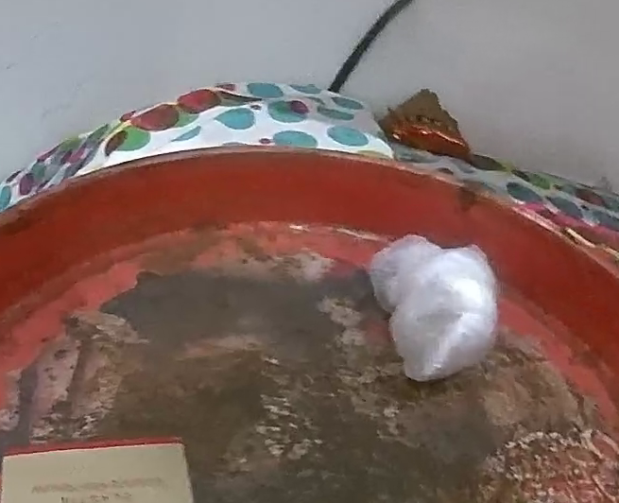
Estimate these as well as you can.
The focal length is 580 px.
What's the camera's distance to point column 610, row 480?
1: 19.2 cm
2: 84.8 cm
3: 40.3 cm
1
Length of the straight line joining point column 174, row 253 and point column 346, row 49?
1: 21.7 cm
2: 11.0 cm
1
What's the camera depth reading for point column 77, row 80?
1: 23.7 cm
2: 7.7 cm
3: 13.5 cm
4: 41.6 cm
4
For the log: distance between point column 326, row 169 and point column 77, row 80?
1: 16.1 cm
2: 24.5 cm
2
Is point column 180, row 366 more than 40 cm from where the picture was taken?
1: Yes
2: No
2
Ranking point column 346, row 49 and point column 326, row 169 by distance from the camera, which comes out farther?
1: point column 346, row 49
2: point column 326, row 169
1
What's the camera's distance to point column 174, row 253?
1: 52.9 cm
2: 25.9 cm
3: 12.7 cm
4: 108.0 cm
2
